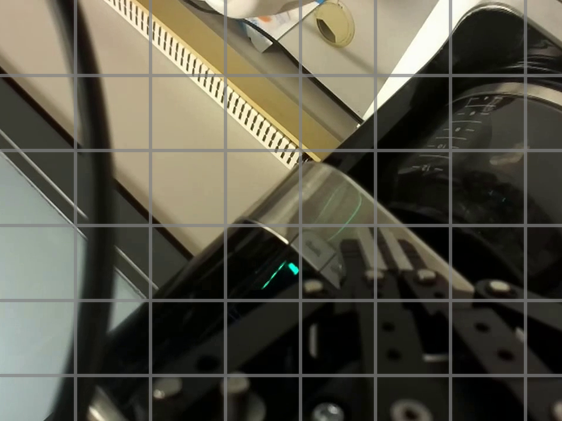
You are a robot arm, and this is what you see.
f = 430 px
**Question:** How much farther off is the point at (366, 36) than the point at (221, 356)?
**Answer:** About 0.474 meters.

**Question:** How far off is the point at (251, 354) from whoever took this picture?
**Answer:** About 0.094 meters.

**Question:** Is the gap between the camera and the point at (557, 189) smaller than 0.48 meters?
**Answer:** Yes.

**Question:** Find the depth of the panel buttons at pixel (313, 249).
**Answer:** About 0.169 meters.

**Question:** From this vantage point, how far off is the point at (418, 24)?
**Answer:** About 0.513 meters.

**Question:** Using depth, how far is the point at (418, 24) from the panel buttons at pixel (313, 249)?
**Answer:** About 0.446 meters.

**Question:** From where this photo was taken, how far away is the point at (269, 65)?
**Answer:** About 0.683 meters.

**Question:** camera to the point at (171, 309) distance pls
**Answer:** About 0.163 meters.

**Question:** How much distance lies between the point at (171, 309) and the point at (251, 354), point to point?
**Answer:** About 0.078 meters.

